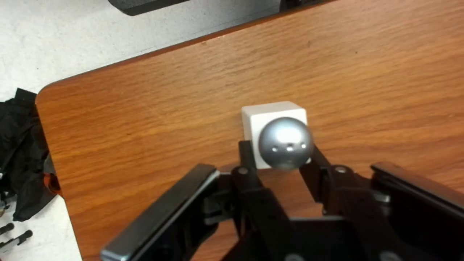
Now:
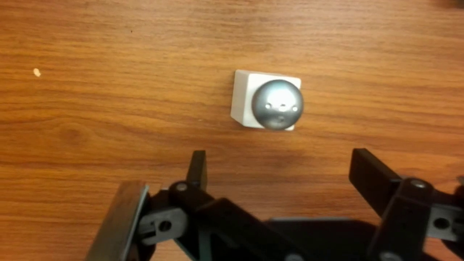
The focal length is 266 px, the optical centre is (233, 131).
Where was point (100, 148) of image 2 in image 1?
hidden
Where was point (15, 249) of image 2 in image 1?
out of view
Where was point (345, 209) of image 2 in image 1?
out of view
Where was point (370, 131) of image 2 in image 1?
out of view
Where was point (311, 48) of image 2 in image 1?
out of view
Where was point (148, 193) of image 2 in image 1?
on the gripper
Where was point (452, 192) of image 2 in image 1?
on the gripper
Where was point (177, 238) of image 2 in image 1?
on the gripper
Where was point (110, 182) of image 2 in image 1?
hidden
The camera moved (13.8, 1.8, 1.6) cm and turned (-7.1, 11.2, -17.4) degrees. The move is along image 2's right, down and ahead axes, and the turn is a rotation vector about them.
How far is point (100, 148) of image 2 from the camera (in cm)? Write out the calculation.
Match in image 1: hidden, so can't triangulate
Depth ≈ 21.6 cm
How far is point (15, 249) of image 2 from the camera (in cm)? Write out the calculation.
Match in image 1: out of view, so can't triangulate
Depth ≈ 22.9 cm
